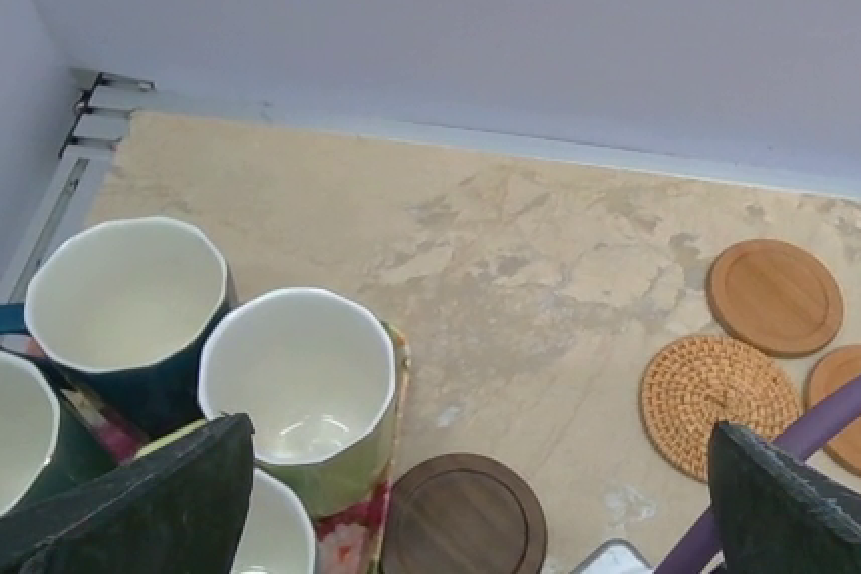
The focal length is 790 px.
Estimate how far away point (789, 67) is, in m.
0.52
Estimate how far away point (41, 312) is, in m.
0.33
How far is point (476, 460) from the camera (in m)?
0.43
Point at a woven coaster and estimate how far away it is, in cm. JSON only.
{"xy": [703, 380], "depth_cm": 47.5}
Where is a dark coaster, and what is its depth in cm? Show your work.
Location: (462, 556)
Edge pixels: (387, 525), (545, 553)
Size in pixels = √((545 − 387)² + (553 − 525)²) = 160 px
True size ≈ 8.4 cm
Distance = focal length × true size / size in pixels = 790 × 8.4 / 160 = 41.5 cm
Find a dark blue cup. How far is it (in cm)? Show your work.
Location: (123, 306)
Edge pixels: (72, 388), (152, 217)
Size in pixels = √((152 − 72)² + (388 − 217)²) = 189 px
True size ≈ 8.4 cm
Distance = focal length × true size / size in pixels = 790 × 8.4 / 189 = 35.1 cm
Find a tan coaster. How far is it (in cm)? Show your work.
Location: (771, 294)
Edge pixels: (713, 265), (839, 328)
Size in pixels = √((839 − 713)² + (328 − 265)²) = 141 px
True size ≈ 9.0 cm
Distance = focal length × true size / size in pixels = 790 × 9.0 / 141 = 50.4 cm
